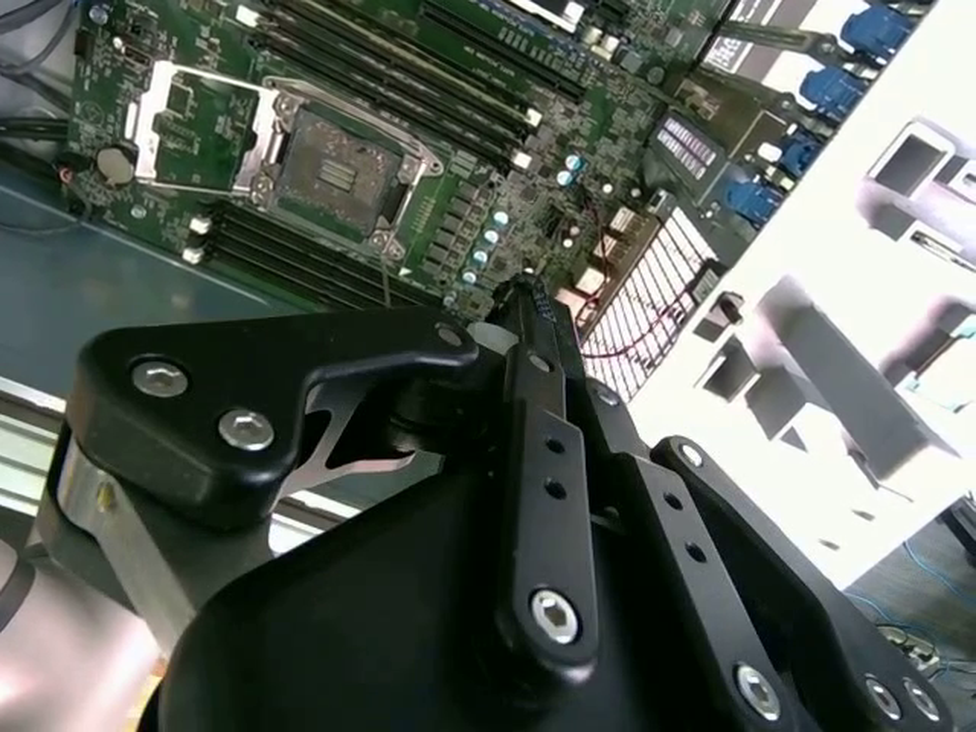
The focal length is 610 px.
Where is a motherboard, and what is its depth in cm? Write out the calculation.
Position in the image: (333, 153)
Opposite edges: (73, 159), (644, 159)
Span in the image = 644 - 73 = 571 px
True span ≈ 31.7 cm
Distance from the camera = focal length × true span / span in the image = 610 × 31.7 / 571 = 33.9 cm
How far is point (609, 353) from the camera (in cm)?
29.2
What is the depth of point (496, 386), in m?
0.119
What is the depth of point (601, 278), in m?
0.334
